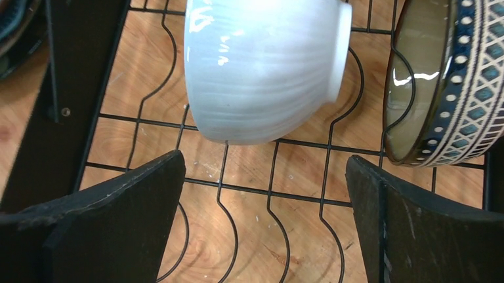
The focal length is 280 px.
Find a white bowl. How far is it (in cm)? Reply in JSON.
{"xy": [269, 17], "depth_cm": 10.9}
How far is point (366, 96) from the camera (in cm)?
22.1
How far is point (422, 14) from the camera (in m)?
0.171
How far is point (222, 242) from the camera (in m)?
0.210
